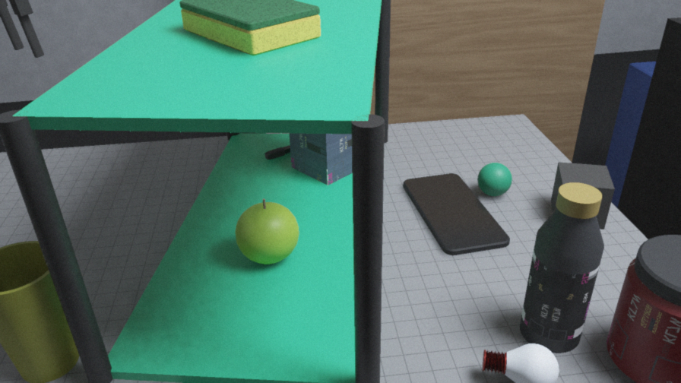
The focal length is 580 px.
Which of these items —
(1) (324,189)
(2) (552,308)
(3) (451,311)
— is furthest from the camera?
(1) (324,189)

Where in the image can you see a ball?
[495,179]

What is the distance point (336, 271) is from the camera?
562mm

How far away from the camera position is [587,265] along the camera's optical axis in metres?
0.432

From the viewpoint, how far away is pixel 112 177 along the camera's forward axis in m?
0.753

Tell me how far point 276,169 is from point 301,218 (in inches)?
4.81

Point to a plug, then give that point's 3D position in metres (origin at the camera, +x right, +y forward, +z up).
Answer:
[277, 153], at (-0.083, 0.765, 0.051)

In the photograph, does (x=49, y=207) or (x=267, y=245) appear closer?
(x=49, y=207)

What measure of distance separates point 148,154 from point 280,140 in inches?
7.27

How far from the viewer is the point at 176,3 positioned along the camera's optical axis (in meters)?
0.592

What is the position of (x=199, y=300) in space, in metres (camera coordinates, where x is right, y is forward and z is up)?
(-0.129, 0.531, -0.100)

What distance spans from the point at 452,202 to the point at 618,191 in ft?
4.650

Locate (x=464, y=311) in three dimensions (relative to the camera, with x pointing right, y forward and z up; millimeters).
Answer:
(112, 523, -108)

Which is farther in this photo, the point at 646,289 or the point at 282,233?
the point at 282,233

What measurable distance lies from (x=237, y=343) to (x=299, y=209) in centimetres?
20.9

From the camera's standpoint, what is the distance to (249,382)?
45.4 centimetres

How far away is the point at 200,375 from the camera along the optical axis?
456 millimetres

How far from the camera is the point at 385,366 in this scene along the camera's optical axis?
0.470m

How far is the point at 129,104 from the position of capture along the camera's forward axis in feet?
1.182

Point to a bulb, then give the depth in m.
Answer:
(524, 364), 0.431 m

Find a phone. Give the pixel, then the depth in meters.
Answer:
(454, 214), 0.644 meters
